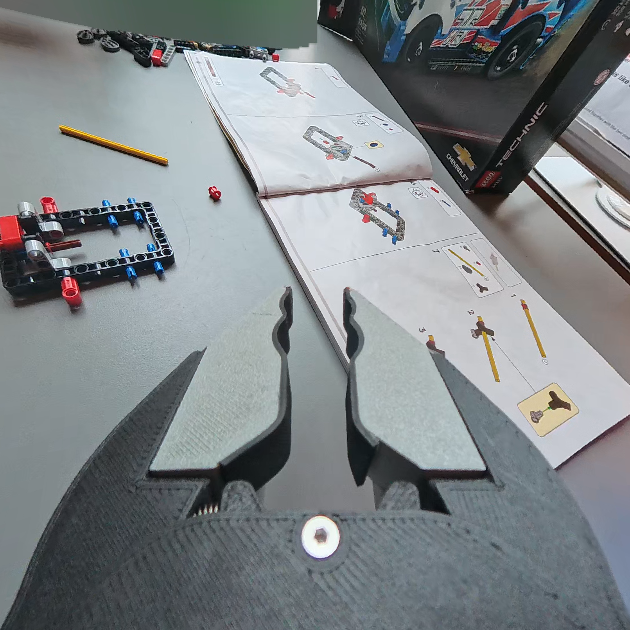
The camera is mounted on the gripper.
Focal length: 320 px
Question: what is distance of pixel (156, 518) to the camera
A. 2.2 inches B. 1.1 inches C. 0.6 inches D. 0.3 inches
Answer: A

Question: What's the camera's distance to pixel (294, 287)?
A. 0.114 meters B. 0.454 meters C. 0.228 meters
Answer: C

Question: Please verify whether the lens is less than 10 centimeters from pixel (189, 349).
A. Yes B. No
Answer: B

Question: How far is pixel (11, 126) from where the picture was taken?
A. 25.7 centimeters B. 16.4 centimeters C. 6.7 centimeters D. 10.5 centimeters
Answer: A

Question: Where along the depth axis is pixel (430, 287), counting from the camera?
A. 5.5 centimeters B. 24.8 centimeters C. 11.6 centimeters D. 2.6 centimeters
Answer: B

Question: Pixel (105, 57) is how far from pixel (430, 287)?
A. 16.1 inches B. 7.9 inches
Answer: A

